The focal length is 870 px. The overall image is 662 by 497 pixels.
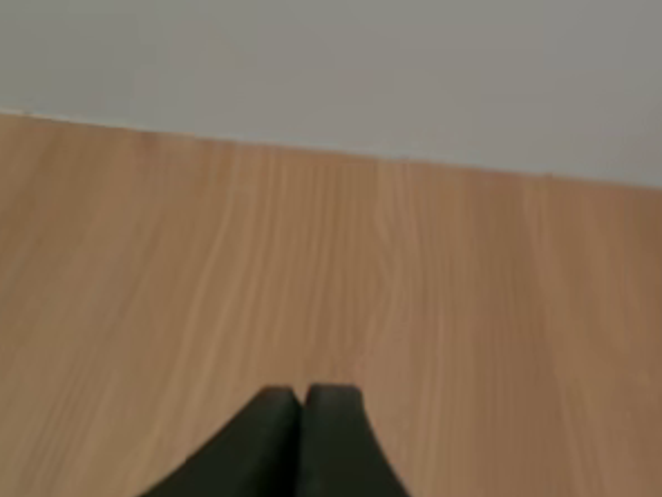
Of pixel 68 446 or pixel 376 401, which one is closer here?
pixel 68 446

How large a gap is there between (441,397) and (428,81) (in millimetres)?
189

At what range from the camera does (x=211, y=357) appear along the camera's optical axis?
0.371 meters

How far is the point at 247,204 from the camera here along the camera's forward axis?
0.455m

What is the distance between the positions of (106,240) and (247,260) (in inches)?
2.65

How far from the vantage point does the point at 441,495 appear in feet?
1.065

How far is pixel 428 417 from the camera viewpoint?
1.157 ft

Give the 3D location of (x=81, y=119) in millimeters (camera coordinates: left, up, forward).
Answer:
(141, 74, 504)

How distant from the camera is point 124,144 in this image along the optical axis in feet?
1.604

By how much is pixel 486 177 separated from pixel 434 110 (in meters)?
0.049

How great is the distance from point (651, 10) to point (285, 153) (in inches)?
8.49

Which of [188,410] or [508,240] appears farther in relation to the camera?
[508,240]

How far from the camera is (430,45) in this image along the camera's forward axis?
0.459 metres

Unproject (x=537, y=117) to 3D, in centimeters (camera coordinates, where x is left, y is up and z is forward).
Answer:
(-11.7, 7.4, 48.1)

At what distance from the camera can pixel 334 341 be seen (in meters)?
0.383

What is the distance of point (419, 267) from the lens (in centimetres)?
42.7

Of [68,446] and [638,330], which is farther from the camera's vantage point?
[638,330]

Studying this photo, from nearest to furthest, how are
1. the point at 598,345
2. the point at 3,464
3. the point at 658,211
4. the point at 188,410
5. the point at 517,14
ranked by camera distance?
the point at 3,464
the point at 188,410
the point at 598,345
the point at 517,14
the point at 658,211

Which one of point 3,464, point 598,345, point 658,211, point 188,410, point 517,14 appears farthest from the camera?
point 658,211

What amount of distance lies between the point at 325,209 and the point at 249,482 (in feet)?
1.220

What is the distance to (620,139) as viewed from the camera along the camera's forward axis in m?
0.486

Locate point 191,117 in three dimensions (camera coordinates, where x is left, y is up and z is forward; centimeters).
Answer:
(7.9, 7.5, 49.7)

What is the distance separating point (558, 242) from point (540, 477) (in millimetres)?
155
